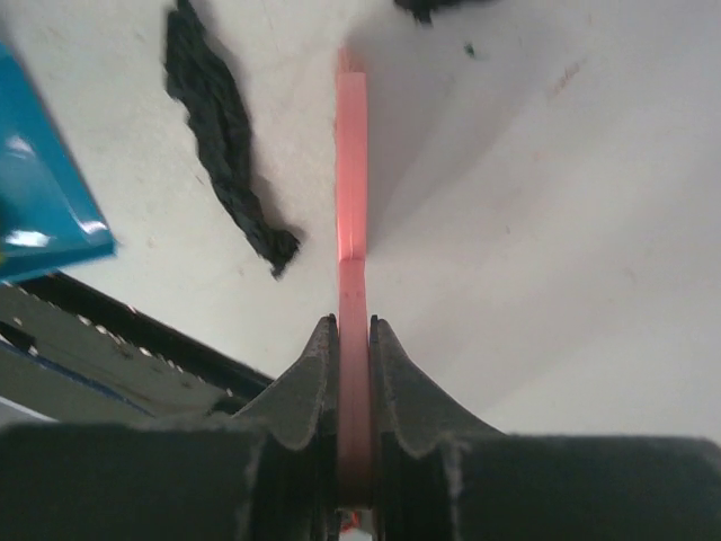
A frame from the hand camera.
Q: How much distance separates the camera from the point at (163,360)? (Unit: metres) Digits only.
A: 0.35
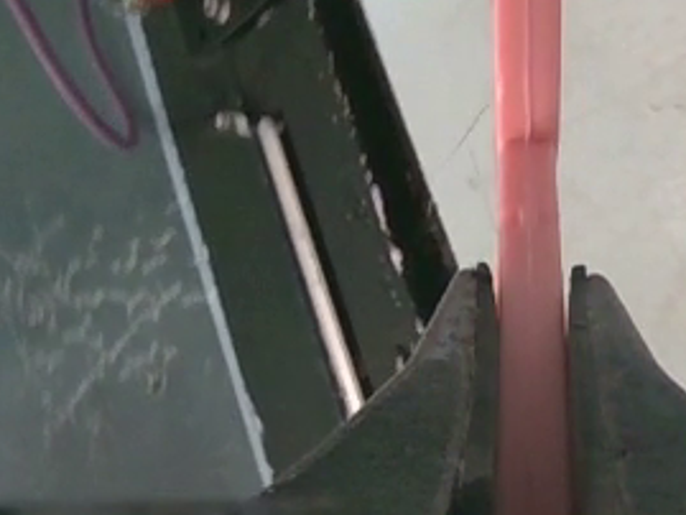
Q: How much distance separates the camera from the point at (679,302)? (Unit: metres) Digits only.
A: 0.38
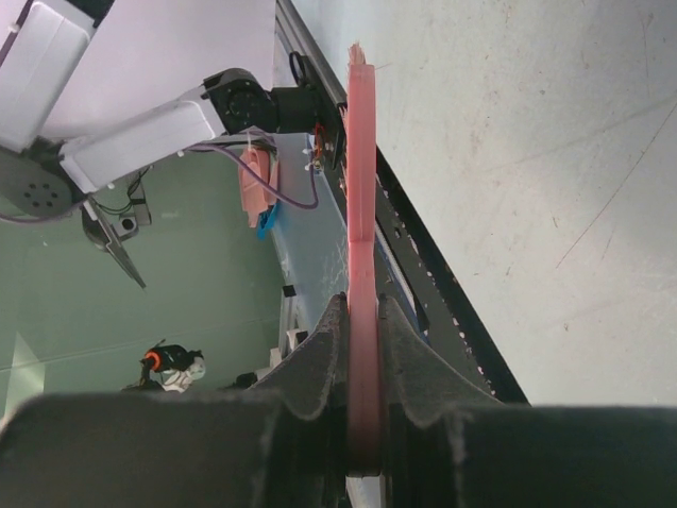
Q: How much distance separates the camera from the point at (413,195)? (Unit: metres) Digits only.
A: 0.43
